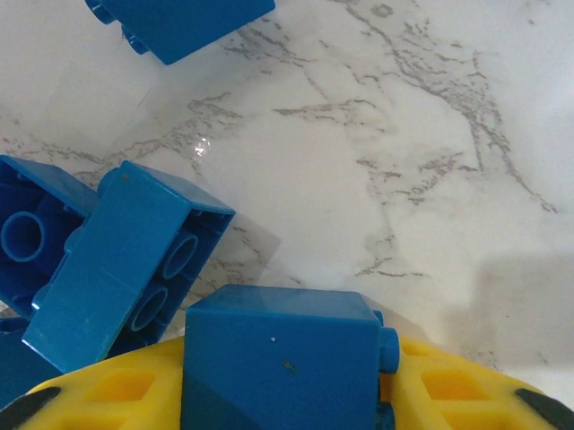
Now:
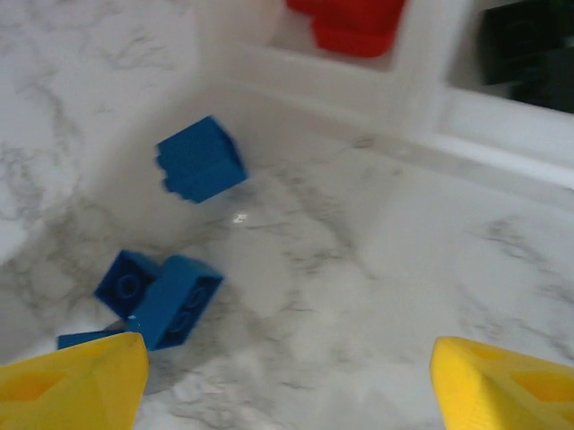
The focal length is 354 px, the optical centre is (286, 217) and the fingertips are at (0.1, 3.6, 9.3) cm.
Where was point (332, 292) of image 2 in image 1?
[463, 239]
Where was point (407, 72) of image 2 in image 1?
out of view
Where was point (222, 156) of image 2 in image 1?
out of view
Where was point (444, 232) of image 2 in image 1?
out of view
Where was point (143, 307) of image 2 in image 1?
[58, 285]
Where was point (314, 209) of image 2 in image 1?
[419, 70]
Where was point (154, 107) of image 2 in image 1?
out of view
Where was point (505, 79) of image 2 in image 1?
out of view
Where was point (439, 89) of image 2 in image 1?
out of view
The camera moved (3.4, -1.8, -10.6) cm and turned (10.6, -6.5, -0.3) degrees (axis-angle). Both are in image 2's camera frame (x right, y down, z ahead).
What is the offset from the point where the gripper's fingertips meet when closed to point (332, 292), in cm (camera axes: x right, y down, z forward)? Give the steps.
Match in image 1: (463, 239)
Lens distortion: small
Corrected for the turn = (463, 239) rotated by (-10.6, 6.5, 0.3) degrees = (523, 311)
Parallax in x = 523 − 332 = 191 px
Pixels from centre = 523 − 286 = 237 px
Depth = (focal length × move right − pixels from centre × move ahead) ÷ parallax = (354 × 3.4 − 237 × (-10.6)) ÷ 191 = (1203.6 − (-2512.2)) ÷ 191 = 3715.8 ÷ 191 = 19.5 cm
Right of the camera = (x − centre x) × depth ÷ focal length = (332 − 286) × 19.5 ÷ 354 = 2.5 cm
Down from the camera = (y − centre y) × depth ÷ focal length = (292 − 217) × 19.5 ÷ 354 = 4.1 cm
Offset = (right, down, depth) − fingertips = (2.5, 4.1, 19.5) − (0.1, 3.6, 9.3) = (2.4, 0.5, 10.2) cm
Between the fingers? no
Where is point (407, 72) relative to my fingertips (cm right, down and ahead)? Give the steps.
Match in image 1: out of view, so can't triangulate
Depth by eye ≈ 15.3 cm
Right of the camera ≈ 5.3 cm
Down from the camera ≈ -6.4 cm
Offset = (right, down, depth) − fingertips = (5.3, -6.4, 15.3) − (0.1, 3.6, 9.3) = (5.2, -10.0, 6.0) cm
Between the fingers? no
